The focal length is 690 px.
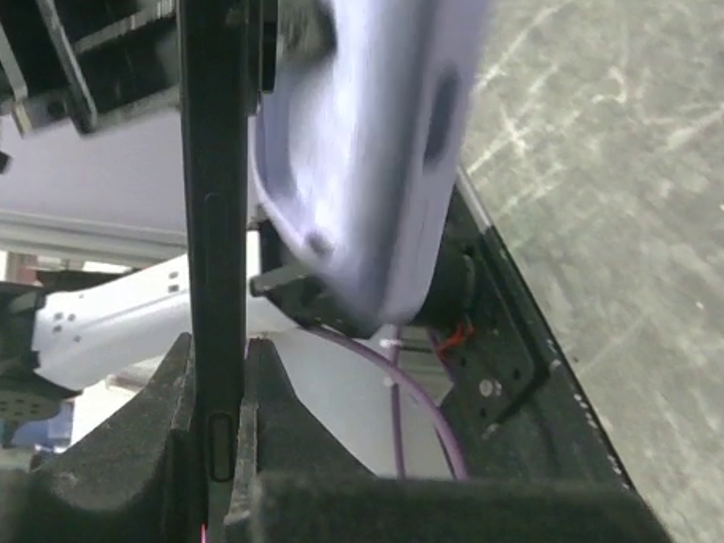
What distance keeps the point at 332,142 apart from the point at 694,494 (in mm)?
260

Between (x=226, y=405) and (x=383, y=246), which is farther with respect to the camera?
(x=383, y=246)

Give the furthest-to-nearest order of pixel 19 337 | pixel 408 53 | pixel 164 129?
pixel 164 129 → pixel 19 337 → pixel 408 53

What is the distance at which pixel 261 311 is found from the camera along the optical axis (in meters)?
0.423

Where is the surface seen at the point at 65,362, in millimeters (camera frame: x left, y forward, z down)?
(206, 457, 64)

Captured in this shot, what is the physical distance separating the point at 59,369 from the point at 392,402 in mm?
256

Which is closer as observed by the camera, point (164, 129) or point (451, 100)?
point (451, 100)

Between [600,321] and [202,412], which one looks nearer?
[202,412]

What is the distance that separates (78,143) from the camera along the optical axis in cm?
67.2

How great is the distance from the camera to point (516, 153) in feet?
1.553

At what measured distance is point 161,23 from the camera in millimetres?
179

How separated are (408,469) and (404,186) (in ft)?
1.412

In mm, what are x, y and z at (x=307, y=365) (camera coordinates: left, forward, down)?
(61, 750, 102)

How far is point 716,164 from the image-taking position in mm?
338

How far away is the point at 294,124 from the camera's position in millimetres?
174

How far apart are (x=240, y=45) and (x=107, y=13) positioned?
13.8cm

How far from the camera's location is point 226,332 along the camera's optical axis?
10.0cm

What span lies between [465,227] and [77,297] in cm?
28.2

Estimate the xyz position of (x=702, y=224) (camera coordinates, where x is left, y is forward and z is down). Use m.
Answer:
(-0.154, 0.340, -0.022)

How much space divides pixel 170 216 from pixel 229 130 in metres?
0.714

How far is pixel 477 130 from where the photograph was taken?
0.521 metres

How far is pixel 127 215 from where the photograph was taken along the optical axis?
2.455ft

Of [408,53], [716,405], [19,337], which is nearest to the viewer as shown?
[408,53]
